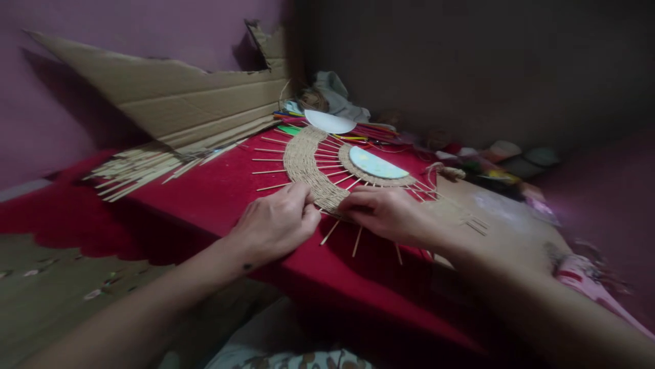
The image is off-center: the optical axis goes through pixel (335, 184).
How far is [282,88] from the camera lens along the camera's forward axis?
1.220 feet

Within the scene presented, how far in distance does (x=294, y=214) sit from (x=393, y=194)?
0.099 m

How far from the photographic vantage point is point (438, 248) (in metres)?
0.146

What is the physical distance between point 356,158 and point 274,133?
0.193 metres

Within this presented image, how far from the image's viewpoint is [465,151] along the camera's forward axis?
452 mm

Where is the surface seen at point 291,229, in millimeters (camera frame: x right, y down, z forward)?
(-41, 55, 150)

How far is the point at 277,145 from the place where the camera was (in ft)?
1.057

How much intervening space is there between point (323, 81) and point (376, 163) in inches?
13.02

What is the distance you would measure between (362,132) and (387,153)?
0.320ft

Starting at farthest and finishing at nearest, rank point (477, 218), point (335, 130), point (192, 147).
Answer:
point (335, 130) > point (477, 218) > point (192, 147)

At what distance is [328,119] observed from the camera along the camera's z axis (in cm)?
40.2

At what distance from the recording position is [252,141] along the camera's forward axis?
313 millimetres

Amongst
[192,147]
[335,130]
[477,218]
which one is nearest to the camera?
[192,147]

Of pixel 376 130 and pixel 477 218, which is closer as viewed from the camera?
pixel 477 218

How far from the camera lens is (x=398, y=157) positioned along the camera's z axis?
1.313ft

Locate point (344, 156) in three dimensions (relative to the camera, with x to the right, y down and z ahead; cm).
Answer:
(1.7, -7.4, 33.0)

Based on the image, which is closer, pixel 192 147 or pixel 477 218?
pixel 192 147

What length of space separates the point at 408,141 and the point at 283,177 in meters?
0.397

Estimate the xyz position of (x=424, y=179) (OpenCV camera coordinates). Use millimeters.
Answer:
(189, -14, 348)

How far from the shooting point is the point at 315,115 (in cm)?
39.5

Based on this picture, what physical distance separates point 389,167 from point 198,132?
0.328 m

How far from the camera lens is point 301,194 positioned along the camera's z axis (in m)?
0.171

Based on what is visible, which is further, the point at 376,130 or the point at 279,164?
the point at 376,130
